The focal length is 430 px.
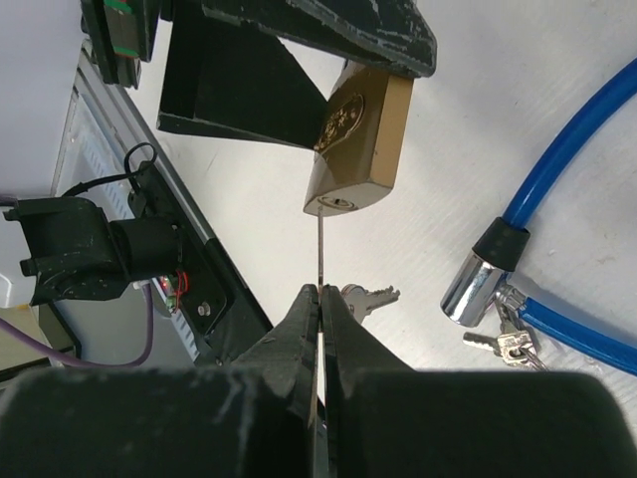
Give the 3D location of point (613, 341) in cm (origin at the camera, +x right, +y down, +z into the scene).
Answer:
(14.1, 4.9, 20.0)

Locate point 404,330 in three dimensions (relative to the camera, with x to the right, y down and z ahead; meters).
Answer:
(0.058, 0.061, 0.287)

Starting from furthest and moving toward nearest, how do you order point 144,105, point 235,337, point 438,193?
point 144,105, point 235,337, point 438,193

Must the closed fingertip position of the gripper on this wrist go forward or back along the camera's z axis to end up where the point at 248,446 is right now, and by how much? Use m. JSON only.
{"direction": "back", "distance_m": 0.116}

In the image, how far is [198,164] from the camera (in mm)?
419

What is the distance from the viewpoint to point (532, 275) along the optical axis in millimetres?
228

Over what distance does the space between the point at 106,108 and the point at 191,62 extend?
431mm

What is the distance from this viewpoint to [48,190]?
0.714 metres

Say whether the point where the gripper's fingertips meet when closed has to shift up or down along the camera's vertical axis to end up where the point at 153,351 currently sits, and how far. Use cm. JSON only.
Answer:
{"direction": "down", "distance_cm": 12.0}

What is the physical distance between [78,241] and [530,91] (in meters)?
0.357

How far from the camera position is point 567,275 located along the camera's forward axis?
0.216 meters

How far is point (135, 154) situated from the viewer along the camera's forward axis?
0.498 metres

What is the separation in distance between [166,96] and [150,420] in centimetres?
16.7

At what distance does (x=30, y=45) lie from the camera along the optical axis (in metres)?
0.538

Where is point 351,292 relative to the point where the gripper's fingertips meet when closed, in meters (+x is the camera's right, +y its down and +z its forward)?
(0.011, 0.001, 0.013)

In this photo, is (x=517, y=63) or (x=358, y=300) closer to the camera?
(x=358, y=300)

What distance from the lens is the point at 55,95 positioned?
603 mm

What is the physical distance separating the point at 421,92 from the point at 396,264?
10.9 centimetres

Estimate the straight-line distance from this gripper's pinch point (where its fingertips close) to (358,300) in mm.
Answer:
19

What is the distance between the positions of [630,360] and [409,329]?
0.406 ft

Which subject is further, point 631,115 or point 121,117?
point 121,117

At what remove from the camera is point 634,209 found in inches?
7.63

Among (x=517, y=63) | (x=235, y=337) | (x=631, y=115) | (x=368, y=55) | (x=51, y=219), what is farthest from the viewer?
(x=235, y=337)

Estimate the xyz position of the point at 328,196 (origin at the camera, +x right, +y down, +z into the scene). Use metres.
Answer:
(0.004, -0.015, 0.157)

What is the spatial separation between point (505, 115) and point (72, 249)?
1.128ft

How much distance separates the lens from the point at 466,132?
0.796 ft

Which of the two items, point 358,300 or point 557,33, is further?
point 557,33
